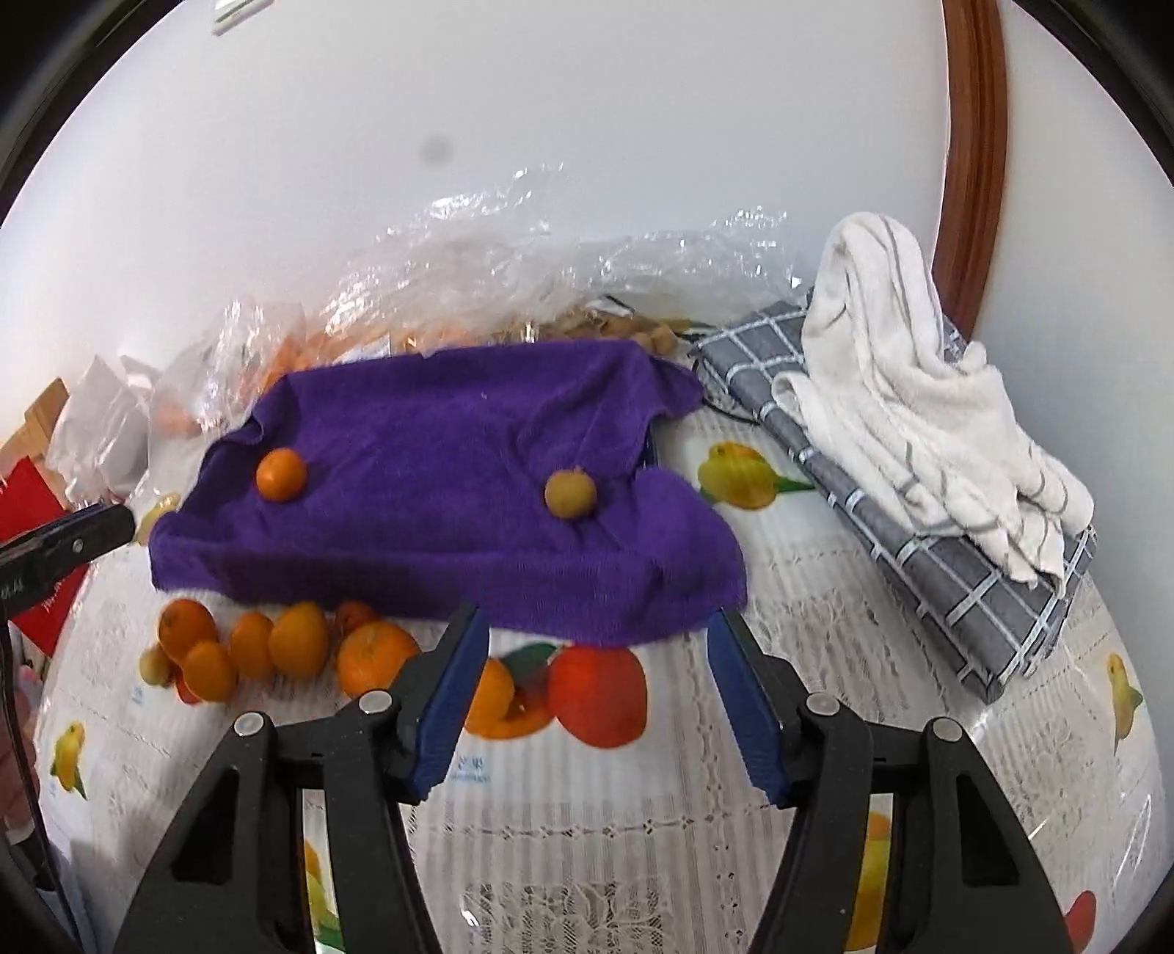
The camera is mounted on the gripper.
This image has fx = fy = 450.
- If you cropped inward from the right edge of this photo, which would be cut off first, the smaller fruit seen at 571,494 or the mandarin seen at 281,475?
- The smaller fruit
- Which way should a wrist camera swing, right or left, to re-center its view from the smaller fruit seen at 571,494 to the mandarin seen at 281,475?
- Left
